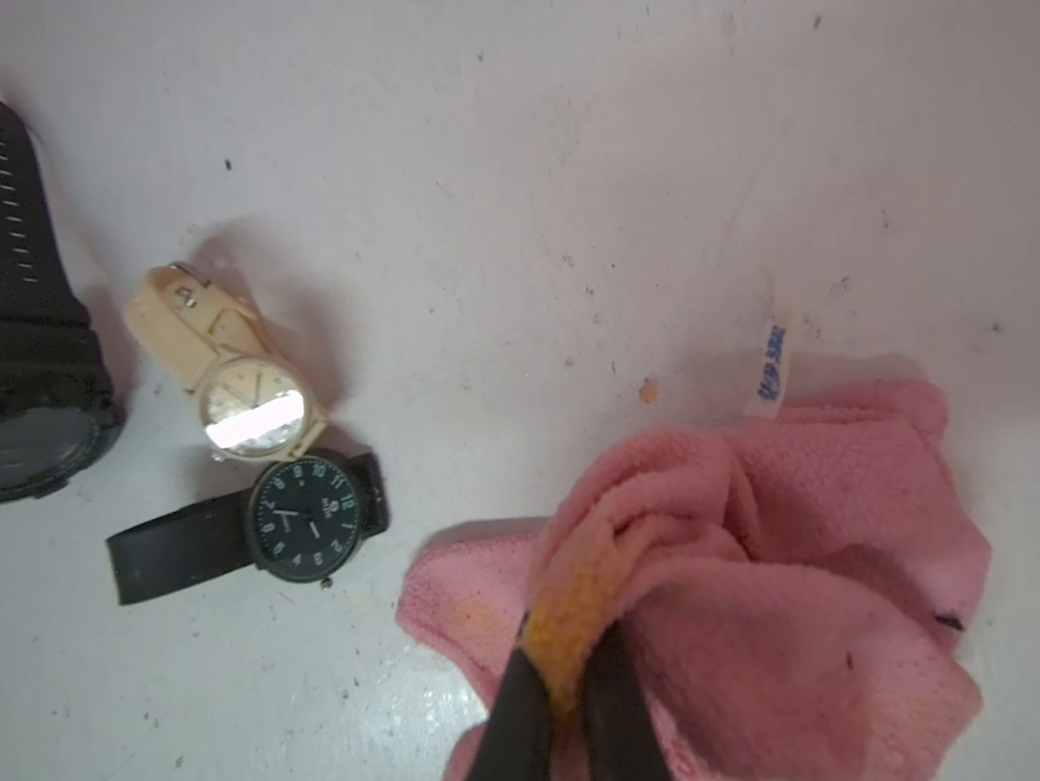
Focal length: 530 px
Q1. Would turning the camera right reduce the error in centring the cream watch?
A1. No.

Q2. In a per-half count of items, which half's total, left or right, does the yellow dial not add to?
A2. Right.

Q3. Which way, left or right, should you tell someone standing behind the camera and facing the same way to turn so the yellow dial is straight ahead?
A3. Left.

